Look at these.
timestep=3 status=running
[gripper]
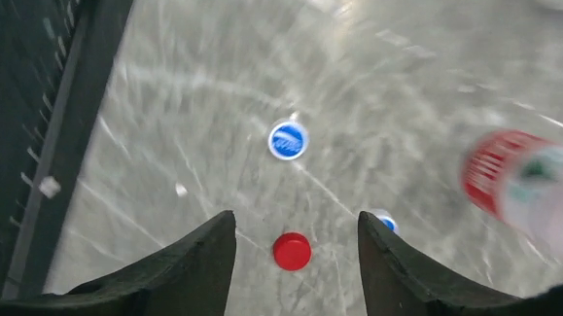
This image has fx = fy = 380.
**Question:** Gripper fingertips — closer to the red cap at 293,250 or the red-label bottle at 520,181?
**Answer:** the red-label bottle

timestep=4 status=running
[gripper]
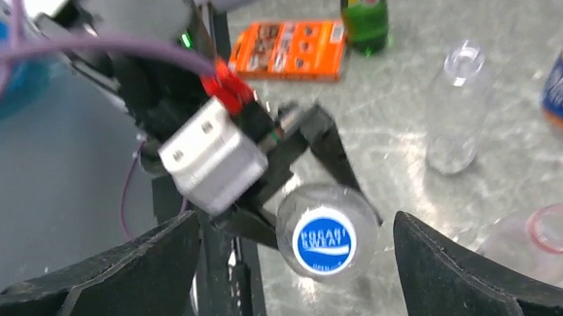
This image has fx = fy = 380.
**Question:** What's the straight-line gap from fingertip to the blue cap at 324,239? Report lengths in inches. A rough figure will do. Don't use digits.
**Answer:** one inch

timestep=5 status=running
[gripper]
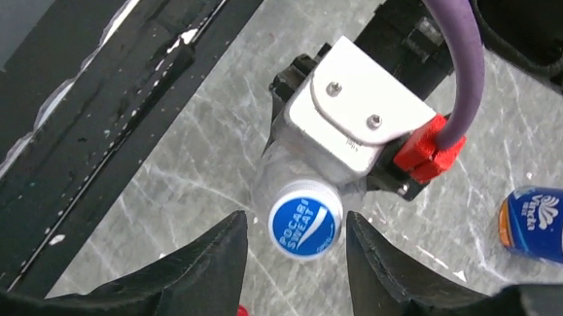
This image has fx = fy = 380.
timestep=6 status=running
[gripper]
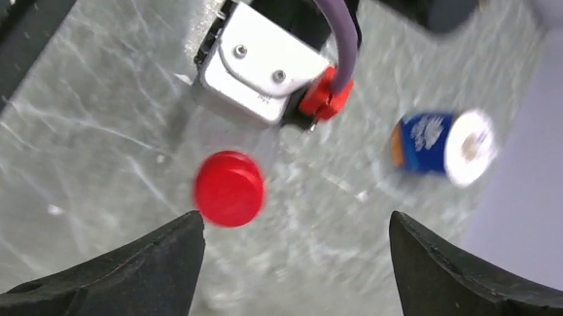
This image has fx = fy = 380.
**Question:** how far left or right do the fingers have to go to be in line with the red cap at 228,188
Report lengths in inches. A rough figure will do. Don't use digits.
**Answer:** one inch left

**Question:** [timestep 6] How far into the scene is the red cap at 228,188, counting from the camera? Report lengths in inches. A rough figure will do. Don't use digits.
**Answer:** seven inches

